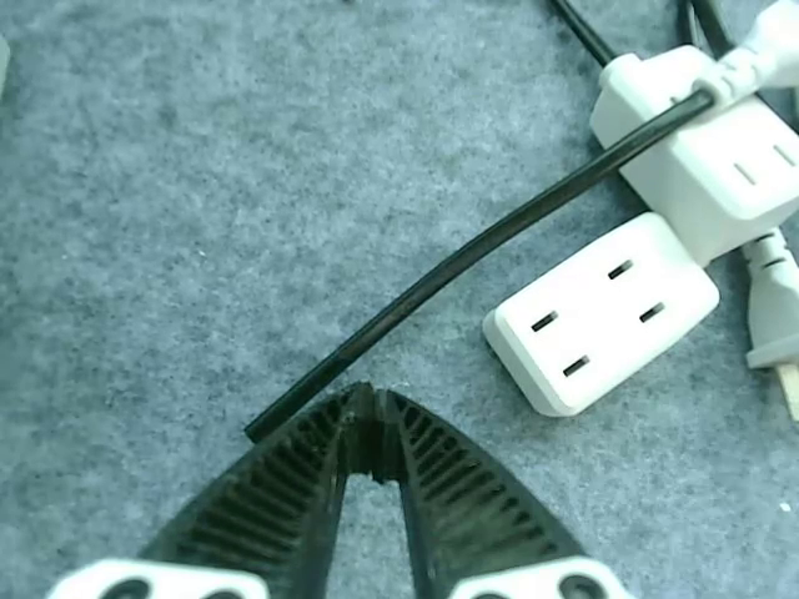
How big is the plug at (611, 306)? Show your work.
Real size ≈ 4.8 cm
Edges: (514, 377), (687, 251)
Size in the image = √((687 − 514)² + (377 − 251)²) = 214 px
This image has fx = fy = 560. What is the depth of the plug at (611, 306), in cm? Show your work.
Depth = focal length × real size ÷ size in the image = 560 × 4.8 ÷ 214 = 12.6 cm
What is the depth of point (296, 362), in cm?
13.4
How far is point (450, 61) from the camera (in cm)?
14.8
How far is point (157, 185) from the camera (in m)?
0.138
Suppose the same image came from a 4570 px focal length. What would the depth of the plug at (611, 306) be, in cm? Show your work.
Depth = focal length × real size ÷ size in the image = 4570 × 4.8 ÷ 214 = 102.5 cm
